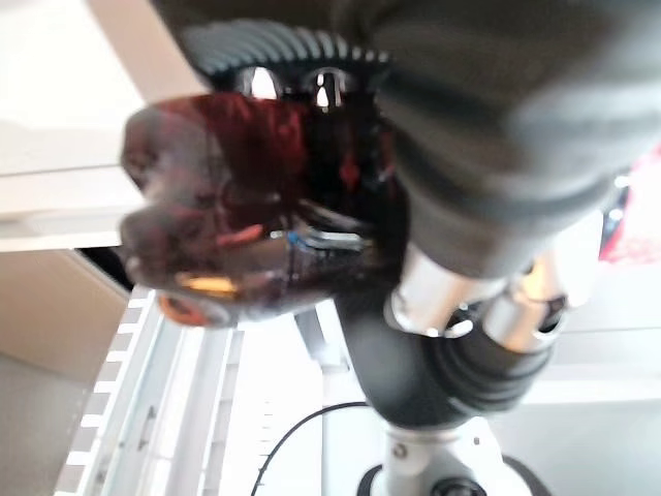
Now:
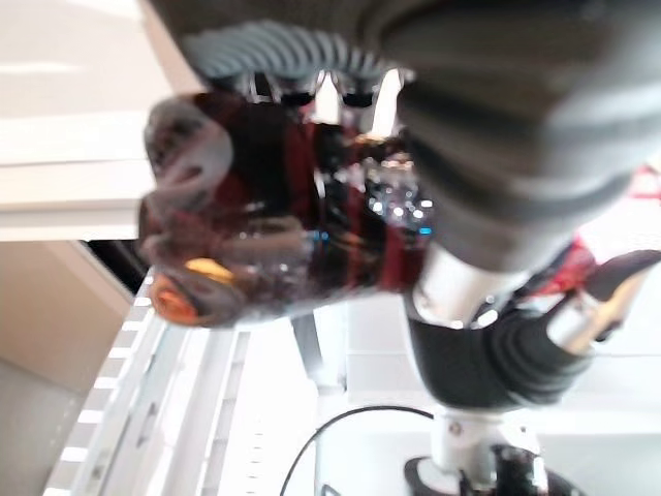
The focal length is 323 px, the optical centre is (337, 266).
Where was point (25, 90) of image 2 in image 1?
out of view
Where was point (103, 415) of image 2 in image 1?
[103, 420]
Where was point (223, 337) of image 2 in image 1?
[218, 336]
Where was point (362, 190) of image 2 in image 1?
moved
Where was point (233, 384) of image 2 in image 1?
[230, 386]
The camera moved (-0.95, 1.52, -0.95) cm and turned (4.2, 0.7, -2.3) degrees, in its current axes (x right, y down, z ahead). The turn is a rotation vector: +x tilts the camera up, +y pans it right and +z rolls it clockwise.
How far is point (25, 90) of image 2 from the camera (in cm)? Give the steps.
In image 1: out of view, so can't triangulate
Estimated depth: about 22.5 cm
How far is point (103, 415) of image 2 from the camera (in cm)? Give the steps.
In image 1: (103, 420)
Lens distortion: small
Without the rotation = (103, 420) rotated by (-4.2, -0.7, 2.3) degrees = (81, 442)
Disparity in y = 442 - 415 = 27 px
Pixels from centre = 442 - 266 = 176 px
Depth = (focal length * move down - pixels from centre * move ahead) / disparity = (323 * 1.52 - 176 * (-0.95)) / 27 = (490.96 - (-167.2)) / 27 = 658.16 / 27 = 24.4 cm
